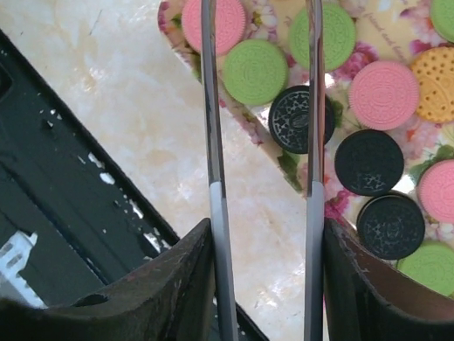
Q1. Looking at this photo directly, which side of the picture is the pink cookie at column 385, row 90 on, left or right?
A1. Right.

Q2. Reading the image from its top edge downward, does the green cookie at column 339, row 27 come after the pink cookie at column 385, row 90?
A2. No.

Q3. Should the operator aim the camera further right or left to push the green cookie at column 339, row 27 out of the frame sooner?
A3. Left.

